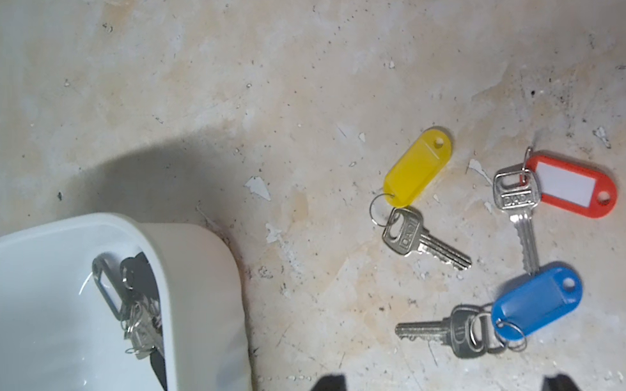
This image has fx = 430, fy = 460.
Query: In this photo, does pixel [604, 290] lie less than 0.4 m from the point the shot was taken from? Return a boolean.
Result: True
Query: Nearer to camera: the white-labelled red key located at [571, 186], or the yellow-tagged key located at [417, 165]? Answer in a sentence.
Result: When the white-labelled red key located at [571, 186] and the yellow-tagged key located at [417, 165] are compared by distance to the camera, the closer is the white-labelled red key.
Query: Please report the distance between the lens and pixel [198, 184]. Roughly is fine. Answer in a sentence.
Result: From the lens, pixel [198, 184] is about 0.32 m away.
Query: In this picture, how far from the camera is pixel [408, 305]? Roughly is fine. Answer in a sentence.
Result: The camera depth at pixel [408, 305] is 0.24 m.
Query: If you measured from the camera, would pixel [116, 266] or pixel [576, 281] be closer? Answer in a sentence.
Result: Measured from the camera, the closer of pixel [116, 266] and pixel [576, 281] is pixel [576, 281].
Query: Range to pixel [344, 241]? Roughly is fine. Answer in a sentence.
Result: The camera is separated from pixel [344, 241] by 0.26 m.
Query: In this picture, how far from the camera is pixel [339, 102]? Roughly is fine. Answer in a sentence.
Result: The distance from the camera to pixel [339, 102] comes out to 0.26 m.
